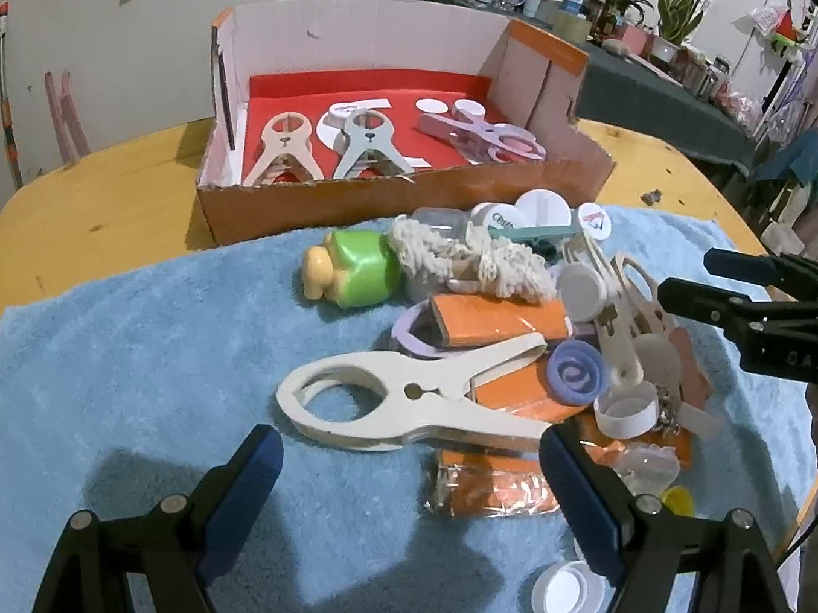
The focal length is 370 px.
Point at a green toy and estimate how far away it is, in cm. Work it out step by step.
Pixel: (358, 268)
Endpoints: (351, 230), (351, 309)
Apparent span = 309 − 230 = 79 px
Real span ≈ 3.7 cm
Depth = focal length × real span ÷ apparent span = 370 × 3.7 ÷ 79 = 17.3 cm
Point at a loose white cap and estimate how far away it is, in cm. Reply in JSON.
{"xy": [565, 595], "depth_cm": 11.7}
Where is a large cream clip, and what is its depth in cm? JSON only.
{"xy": [409, 402], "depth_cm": 13.4}
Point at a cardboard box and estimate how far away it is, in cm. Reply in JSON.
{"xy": [409, 206], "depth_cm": 20.3}
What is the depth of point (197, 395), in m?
0.146
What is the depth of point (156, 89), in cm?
62.2
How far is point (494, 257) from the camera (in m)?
0.158
